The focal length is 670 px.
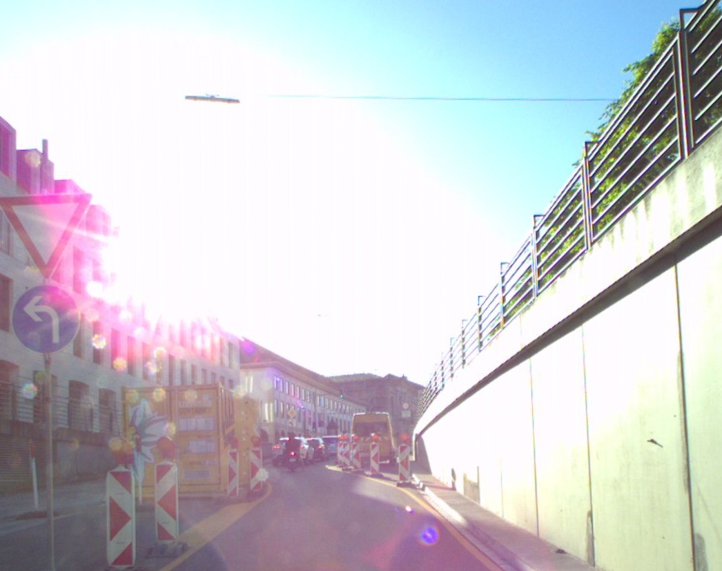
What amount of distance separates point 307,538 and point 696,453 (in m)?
6.06

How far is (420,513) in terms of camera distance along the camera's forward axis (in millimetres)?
12205

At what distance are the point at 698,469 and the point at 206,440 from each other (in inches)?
502

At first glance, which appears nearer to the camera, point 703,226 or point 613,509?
point 703,226

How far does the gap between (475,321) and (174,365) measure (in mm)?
43230

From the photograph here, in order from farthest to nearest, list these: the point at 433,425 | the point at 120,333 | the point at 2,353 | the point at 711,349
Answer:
the point at 120,333 → the point at 2,353 → the point at 433,425 → the point at 711,349

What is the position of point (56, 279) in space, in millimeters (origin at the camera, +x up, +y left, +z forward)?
(40, 2671, 5864)

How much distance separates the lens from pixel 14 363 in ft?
101

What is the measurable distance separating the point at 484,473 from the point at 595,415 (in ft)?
18.5

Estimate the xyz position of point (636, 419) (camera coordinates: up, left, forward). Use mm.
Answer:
(-1138, -2338, 5751)

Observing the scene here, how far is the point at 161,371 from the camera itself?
49919 mm

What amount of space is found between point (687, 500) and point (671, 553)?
0.49 meters

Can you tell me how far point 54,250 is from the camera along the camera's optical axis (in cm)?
577

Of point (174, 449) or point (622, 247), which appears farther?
point (174, 449)

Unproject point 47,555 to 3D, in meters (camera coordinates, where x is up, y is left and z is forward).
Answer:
(-3.43, 4.13, 8.05)

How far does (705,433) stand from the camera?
15.3ft

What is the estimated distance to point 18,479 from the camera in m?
20.7

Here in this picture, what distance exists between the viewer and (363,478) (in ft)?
73.3

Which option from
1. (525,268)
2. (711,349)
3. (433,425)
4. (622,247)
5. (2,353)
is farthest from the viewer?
(2,353)

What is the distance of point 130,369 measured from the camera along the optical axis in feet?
147

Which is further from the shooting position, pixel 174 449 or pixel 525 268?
pixel 174 449

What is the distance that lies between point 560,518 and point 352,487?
1184cm

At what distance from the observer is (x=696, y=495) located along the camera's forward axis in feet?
15.4
